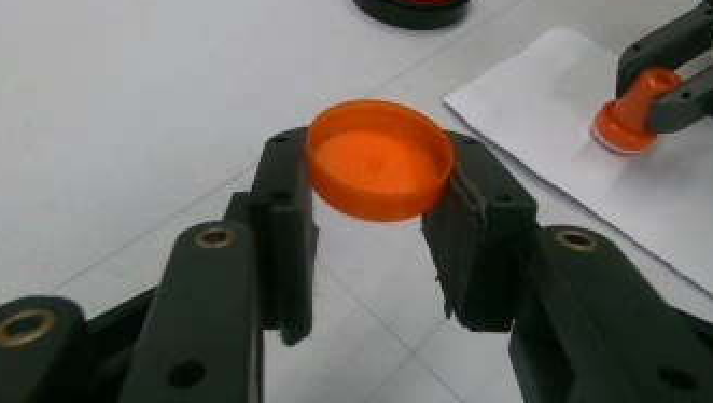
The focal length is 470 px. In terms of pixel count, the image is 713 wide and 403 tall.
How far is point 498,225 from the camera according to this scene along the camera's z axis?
8.4 cm

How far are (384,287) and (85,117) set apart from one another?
14.1cm

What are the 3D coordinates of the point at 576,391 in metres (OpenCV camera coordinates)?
(0.030, 0.026, 0.063)

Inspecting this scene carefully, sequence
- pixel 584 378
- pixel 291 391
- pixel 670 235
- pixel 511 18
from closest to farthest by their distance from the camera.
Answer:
pixel 584 378
pixel 291 391
pixel 670 235
pixel 511 18

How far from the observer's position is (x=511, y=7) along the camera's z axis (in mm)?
277

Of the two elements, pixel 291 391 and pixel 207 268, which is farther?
pixel 291 391

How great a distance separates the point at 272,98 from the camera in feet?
0.69

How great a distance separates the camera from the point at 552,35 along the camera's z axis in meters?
0.26

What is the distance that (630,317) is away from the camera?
6.3 cm

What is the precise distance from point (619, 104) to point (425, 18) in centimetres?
10.2

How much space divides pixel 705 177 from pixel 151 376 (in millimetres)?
241

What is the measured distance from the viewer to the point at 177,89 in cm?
20.6

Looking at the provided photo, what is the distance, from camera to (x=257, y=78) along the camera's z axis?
216 mm

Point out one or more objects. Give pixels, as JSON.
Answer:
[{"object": "orange cap", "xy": [378, 160]}]

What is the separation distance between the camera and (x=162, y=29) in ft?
0.75

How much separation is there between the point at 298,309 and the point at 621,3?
0.31 m

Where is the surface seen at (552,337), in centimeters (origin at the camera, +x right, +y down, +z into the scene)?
(3.3, 2.3, 7.9)

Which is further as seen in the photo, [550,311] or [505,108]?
[505,108]
